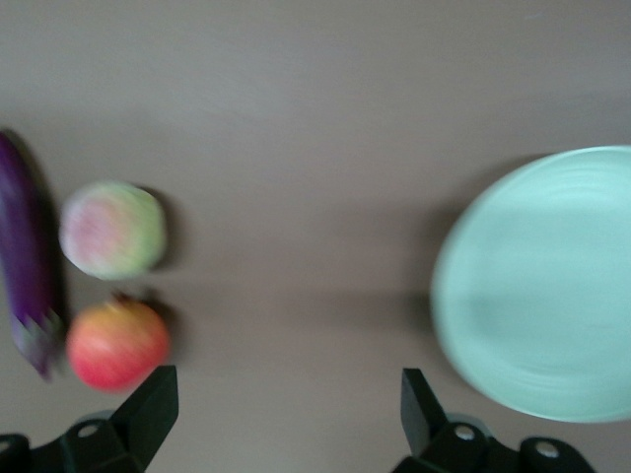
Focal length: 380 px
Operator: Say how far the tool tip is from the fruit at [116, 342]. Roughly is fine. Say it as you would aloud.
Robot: Twenty-one centimetres
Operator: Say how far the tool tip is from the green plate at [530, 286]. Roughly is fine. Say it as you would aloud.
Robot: Twenty-four centimetres
